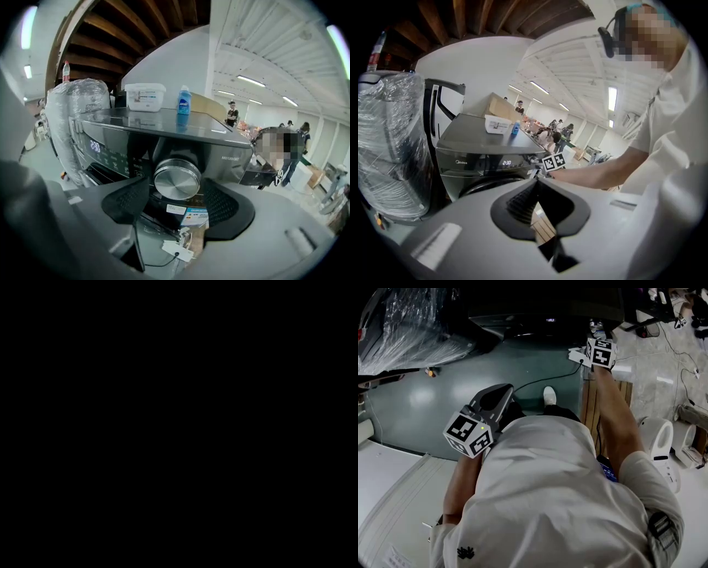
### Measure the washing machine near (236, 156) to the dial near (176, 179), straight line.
83 millimeters.

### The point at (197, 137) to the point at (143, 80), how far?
1799 millimeters.

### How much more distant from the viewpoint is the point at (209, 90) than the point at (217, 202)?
1550 millimeters.

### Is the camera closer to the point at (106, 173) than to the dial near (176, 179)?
No.

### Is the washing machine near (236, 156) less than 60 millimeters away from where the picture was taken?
No.

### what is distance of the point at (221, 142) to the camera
95 millimeters.

